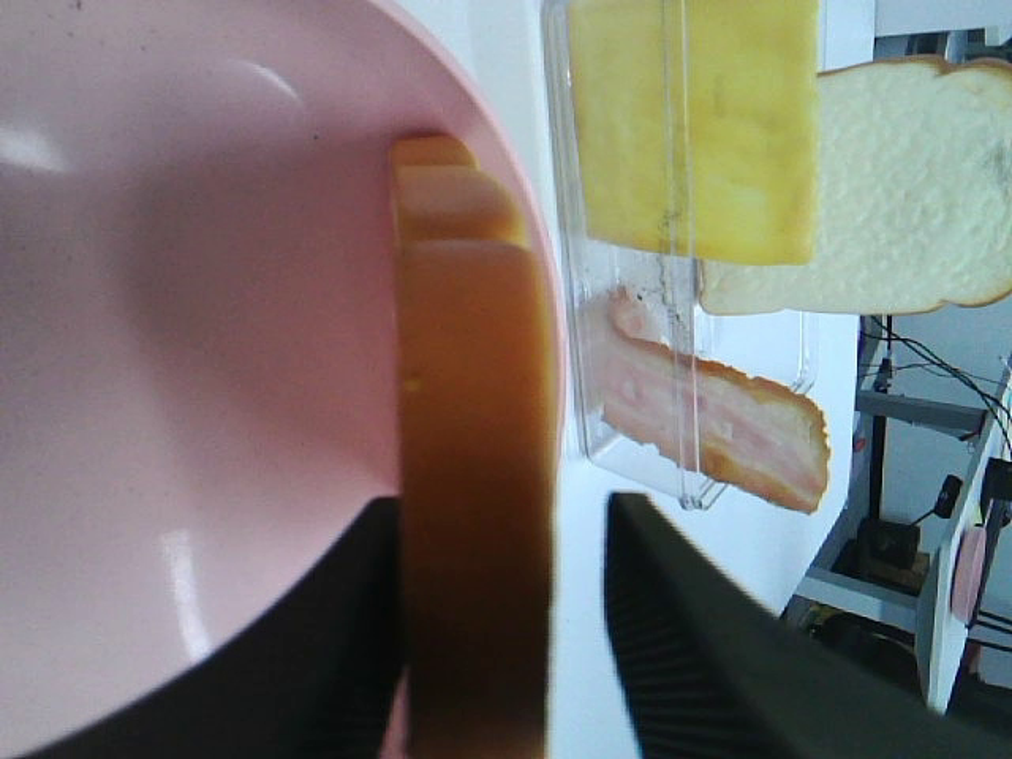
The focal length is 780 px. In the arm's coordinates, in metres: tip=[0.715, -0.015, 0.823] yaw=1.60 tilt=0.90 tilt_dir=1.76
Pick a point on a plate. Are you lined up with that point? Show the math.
Plate: pixel (198, 418)
Where the gripper would land, going straight down: (192, 426)
Error right in the image ≈ 0.001 m
Error up in the image ≈ 0.002 m
Image right, in the arm's axes = (cos(yaw), sin(yaw)) = (cos(1.60), sin(1.60)) = (-0.029, 1.000)
Image up, in the arm's axes = (-sin(yaw), cos(yaw)) = (-1.000, -0.029)
Move = error right * image right + error up * image up = 0.001 * (-0.029, 1.000) + 0.002 * (-1.000, -0.029) = (-0.002, 0.001) m
Goal = tip + move = (0.715, -0.015) + (-0.002, 0.001) = (0.713, -0.014) m
Distance to move = sqrt((-0.002)^2 + 0.001^2) = 0.002 m
Lined up (within 0.02 m)? 0.002 < 0.02, so yes
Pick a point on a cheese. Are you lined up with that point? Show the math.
Cheese: pixel (732, 188)
Where the gripper would land, going straight down: (192, 426)
Error right in the image ≈ 0.143 m
Error up in the image ≈ 0.051 m
Image right, in the arm's axes = (cos(yaw), sin(yaw)) = (cos(1.60), sin(1.60)) = (-0.029, 1.000)
Image up, in the arm's axes = (-sin(yaw), cos(yaw)) = (-1.000, -0.029)
Move = error right * image right + error up * image up = 0.143 * (-0.029, 1.000) + 0.051 * (-1.000, -0.029) = (-0.055, 0.142) m
Goal = tip + move = (0.715, -0.015) + (-0.055, 0.142) = (0.660, 0.127) m
Distance to move = sqrt((-0.055)^2 + 0.142^2) = 0.152 m
Lined up (within 0.02 m)? 0.152 >= 0.02, so no
